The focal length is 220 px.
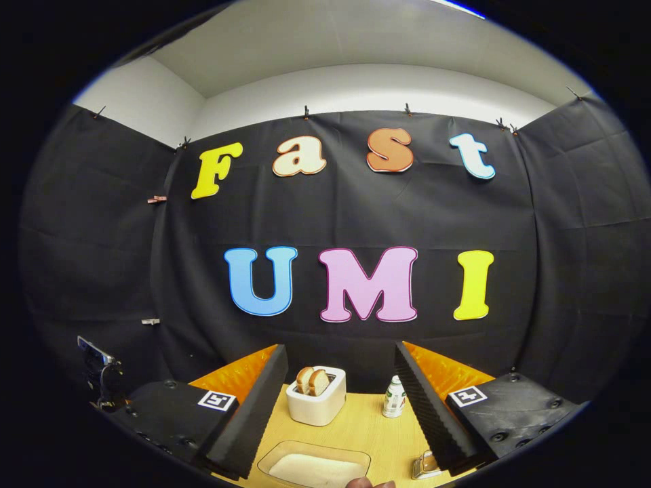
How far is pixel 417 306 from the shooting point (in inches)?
28.67

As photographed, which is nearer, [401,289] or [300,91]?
[401,289]

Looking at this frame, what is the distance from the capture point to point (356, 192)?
0.85 metres

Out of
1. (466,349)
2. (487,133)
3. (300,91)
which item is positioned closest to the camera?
(466,349)

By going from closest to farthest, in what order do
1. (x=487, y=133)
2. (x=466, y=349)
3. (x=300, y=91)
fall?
(x=466, y=349) → (x=487, y=133) → (x=300, y=91)

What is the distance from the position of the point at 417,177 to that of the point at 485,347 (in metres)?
0.88

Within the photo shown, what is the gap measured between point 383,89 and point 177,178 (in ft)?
4.72

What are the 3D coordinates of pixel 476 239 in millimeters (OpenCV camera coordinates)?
(600, -24, 727)

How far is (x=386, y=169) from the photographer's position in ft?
2.81

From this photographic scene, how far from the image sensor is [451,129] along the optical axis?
2.813ft

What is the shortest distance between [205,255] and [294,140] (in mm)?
727

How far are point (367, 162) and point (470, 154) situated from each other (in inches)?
20.83

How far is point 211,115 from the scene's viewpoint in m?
1.17

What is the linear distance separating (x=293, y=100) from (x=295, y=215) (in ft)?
3.04

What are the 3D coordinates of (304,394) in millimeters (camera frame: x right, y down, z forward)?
(-63, 444, 443)

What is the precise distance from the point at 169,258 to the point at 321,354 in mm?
832

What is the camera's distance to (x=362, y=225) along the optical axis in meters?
0.82

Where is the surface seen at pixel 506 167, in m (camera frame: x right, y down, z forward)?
(0.891, -0.445, 0.752)

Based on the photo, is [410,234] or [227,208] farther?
[227,208]

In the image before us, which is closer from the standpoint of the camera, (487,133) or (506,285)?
(506,285)

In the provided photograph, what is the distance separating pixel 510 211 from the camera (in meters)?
0.71

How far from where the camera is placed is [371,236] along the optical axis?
81.0 centimetres

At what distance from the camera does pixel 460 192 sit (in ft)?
2.55
